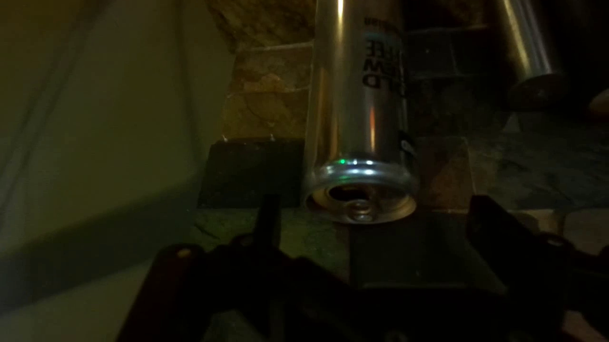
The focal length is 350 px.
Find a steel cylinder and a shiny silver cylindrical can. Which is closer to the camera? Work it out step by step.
Steel cylinder: pixel (538, 89), depth ≈ 19.8 cm
Shiny silver cylindrical can: pixel (360, 182), depth ≈ 15.1 cm
Depths: 15.1 < 19.8
Closer: shiny silver cylindrical can
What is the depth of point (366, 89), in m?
0.168
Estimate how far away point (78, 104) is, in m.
0.313
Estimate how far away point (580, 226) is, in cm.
17.9
